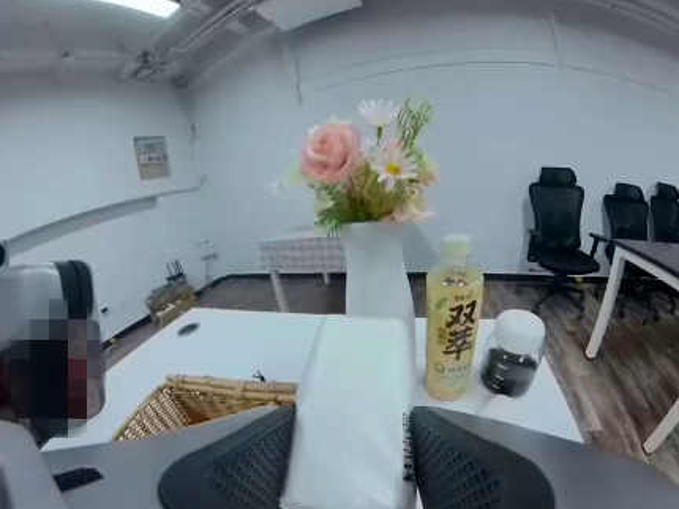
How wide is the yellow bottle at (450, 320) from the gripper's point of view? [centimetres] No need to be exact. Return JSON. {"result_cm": 5}
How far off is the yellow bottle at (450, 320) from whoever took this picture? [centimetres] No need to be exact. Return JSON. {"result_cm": 23}
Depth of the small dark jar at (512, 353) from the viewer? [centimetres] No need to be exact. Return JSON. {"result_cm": 25}
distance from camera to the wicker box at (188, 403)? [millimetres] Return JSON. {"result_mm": 248}
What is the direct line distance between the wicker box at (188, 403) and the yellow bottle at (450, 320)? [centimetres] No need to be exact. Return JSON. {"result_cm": 33}
